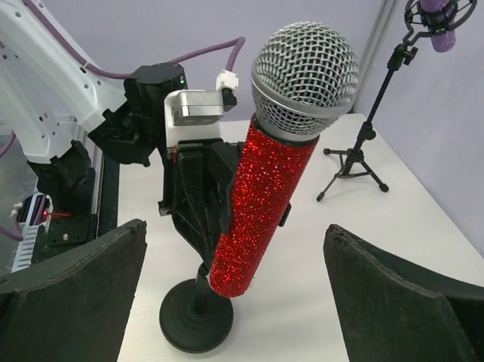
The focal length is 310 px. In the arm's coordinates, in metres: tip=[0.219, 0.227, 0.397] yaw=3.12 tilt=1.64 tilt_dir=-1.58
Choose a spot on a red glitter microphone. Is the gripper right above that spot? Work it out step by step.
Red glitter microphone: pixel (304, 68)
Spot straight below the gripper: below the picture
Offset right in the picture ≈ 0.023 m
Offset up in the picture ≈ 0.040 m
Picture right, in the arm's axes = (cos(yaw), sin(yaw)) = (cos(3.12), sin(3.12)) = (-1.000, 0.022)
Picture up, in the arm's axes = (-sin(yaw), cos(yaw)) = (-0.022, -1.000)
Move = offset right · picture right + offset up · picture up = 0.023 · (-1.000, 0.022) + 0.040 · (-0.022, -1.000) = (-0.024, -0.039) m
Target = tip + move = (0.219, 0.227) + (-0.024, -0.039) = (0.195, 0.188) m
Length of the move = √((-0.024)² + (-0.039)²) = 0.046 m
Lined up (within 0.02 m)? 0.046 ≥ 0.02, so no
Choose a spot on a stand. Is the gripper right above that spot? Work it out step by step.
Stand: pixel (196, 315)
Spot straight below the gripper: below the picture
Offset right in the picture ≈ -0.027 m
Offset up in the picture ≈ 0.098 m
Picture right, in the arm's axes = (cos(yaw), sin(yaw)) = (cos(3.12), sin(3.12)) = (-1.000, 0.022)
Picture up, in the arm's axes = (-sin(yaw), cos(yaw)) = (-0.022, -1.000)
Move = offset right · picture right + offset up · picture up = -0.027 · (-1.000, 0.022) + 0.098 · (-0.022, -1.000) = (0.025, -0.099) m
Target = tip + move = (0.219, 0.227) + (0.025, -0.099) = (0.244, 0.128) m
Length of the move = √(0.025² + (-0.099)²) = 0.102 m
Lined up (within 0.02 m)? 0.102 ≥ 0.02, so no
